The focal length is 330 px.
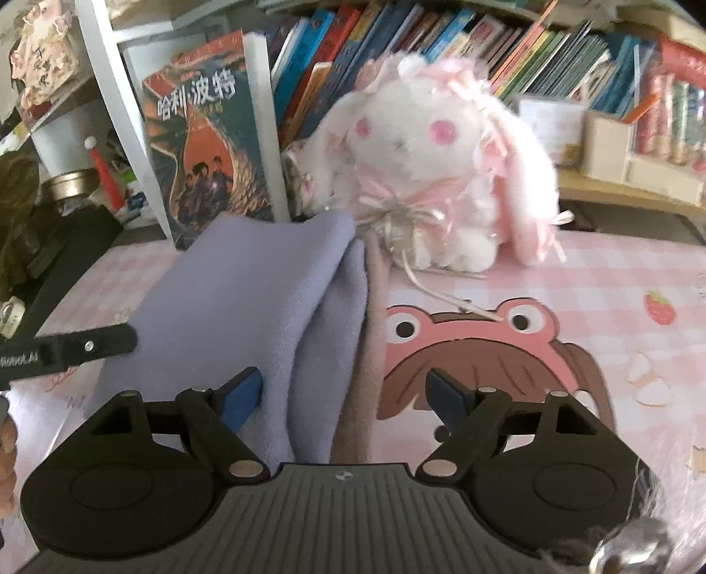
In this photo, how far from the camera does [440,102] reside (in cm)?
18.8

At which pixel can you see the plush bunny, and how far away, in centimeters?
[423,176], 21.8 centimeters

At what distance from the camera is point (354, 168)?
254mm

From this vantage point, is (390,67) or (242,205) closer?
(390,67)

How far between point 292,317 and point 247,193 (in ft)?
0.605

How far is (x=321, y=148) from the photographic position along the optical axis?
270 millimetres

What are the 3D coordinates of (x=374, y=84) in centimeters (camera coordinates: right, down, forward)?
(2.3, -15.2, 20.3)

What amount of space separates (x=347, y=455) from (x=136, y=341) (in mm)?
149

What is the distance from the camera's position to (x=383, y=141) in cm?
21.9

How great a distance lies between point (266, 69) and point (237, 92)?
0.050 m

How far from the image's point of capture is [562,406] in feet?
0.240

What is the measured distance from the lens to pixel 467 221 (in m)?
0.229

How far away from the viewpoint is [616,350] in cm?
17.2

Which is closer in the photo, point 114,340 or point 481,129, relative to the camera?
point 114,340

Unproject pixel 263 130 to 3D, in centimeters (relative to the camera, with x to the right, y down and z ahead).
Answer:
(-7.6, -15.8, 28.2)

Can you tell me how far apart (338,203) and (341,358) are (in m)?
0.164

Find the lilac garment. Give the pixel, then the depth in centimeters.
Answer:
[247, 309], 19.6 centimeters

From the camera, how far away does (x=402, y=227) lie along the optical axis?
25.3cm

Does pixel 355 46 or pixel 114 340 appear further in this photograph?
pixel 355 46
